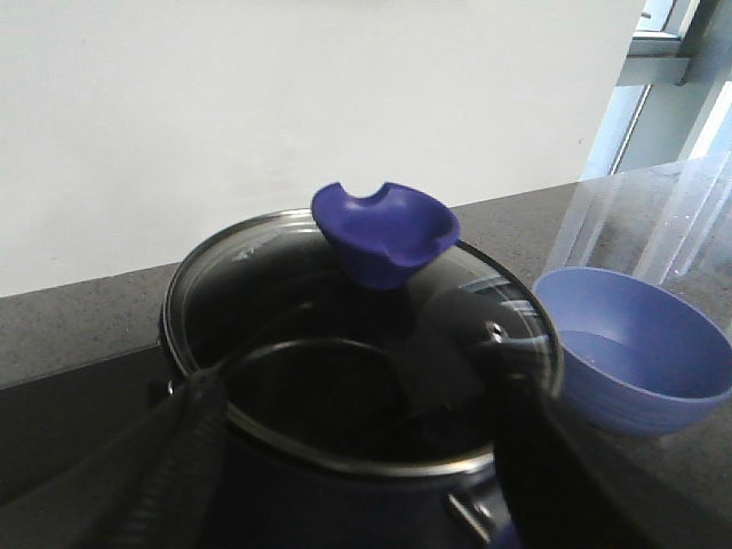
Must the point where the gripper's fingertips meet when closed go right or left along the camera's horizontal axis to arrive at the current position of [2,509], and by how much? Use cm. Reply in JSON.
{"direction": "left", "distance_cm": 4.1}

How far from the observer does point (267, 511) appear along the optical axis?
0.203m

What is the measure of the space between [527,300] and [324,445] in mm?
126

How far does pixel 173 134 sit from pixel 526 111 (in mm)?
421

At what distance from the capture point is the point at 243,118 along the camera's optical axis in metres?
0.464

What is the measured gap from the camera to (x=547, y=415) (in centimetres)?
9.4

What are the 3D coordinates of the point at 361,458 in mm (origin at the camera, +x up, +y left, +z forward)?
(-69, 2, 188)

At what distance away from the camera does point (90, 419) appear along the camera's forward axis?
35.0 cm

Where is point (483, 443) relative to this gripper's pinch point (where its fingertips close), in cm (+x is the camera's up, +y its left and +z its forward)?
(-3.3, -4.1, 8.0)

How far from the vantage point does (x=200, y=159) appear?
1.511ft

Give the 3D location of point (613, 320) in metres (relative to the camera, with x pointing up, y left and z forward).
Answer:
(-0.059, -0.211, 0.486)

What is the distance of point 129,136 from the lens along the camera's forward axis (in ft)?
1.374

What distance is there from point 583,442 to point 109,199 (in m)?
0.424

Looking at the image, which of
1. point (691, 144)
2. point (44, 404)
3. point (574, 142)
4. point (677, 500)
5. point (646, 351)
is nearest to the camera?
point (677, 500)

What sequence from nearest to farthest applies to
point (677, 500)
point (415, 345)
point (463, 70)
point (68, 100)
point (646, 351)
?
1. point (677, 500)
2. point (415, 345)
3. point (68, 100)
4. point (646, 351)
5. point (463, 70)

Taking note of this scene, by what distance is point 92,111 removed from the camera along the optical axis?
0.395 metres

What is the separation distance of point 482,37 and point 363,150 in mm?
167

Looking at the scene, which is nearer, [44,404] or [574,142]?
[44,404]

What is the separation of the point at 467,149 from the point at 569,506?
0.589 meters

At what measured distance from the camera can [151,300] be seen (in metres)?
0.447

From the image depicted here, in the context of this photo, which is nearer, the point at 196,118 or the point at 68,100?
the point at 68,100

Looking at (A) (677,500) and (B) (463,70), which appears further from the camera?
(B) (463,70)

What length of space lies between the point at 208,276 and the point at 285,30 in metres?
0.266

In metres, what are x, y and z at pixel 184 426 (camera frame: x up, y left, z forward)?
(-0.027, 0.028, 0.088)

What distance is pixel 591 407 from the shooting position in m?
0.384

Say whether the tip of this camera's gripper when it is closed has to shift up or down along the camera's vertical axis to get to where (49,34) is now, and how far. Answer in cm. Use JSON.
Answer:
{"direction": "up", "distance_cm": 17.0}

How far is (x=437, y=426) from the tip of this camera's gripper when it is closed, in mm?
97
